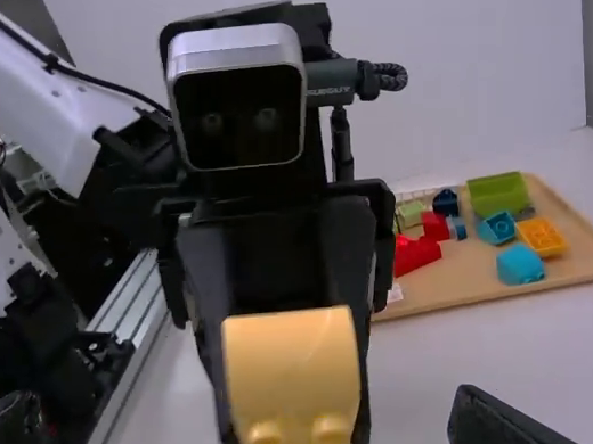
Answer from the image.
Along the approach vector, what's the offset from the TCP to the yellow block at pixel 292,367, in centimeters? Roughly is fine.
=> Approximately 2 cm
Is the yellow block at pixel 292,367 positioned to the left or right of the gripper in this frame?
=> Right
